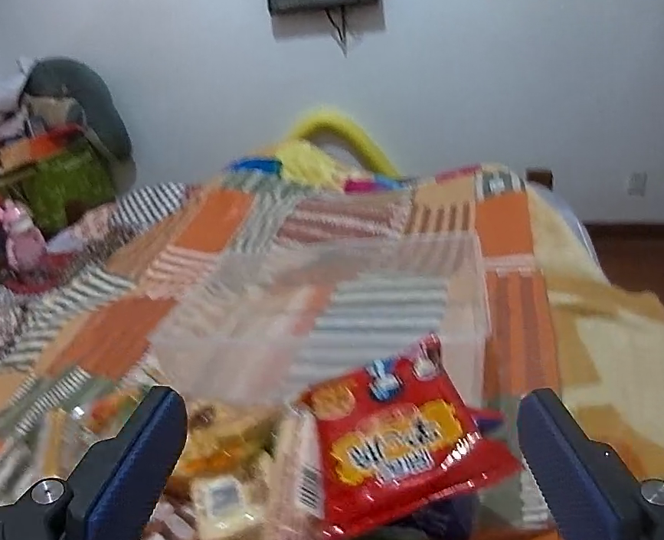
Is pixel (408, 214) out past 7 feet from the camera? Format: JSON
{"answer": false}

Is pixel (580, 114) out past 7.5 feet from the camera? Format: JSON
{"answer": false}

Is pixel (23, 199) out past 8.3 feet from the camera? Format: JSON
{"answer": false}

